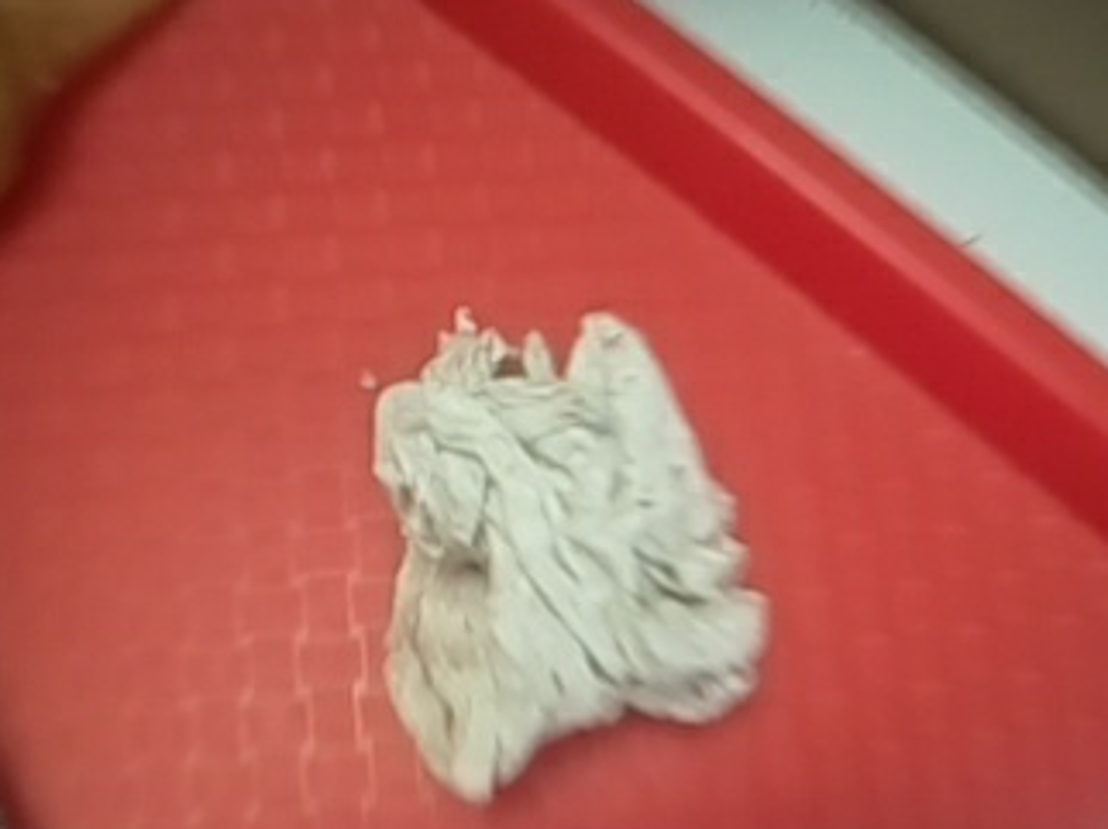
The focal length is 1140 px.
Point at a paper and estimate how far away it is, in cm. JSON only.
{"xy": [548, 555], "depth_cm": 13.9}
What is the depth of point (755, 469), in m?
0.181
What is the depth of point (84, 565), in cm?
16.3
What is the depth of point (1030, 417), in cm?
17.9
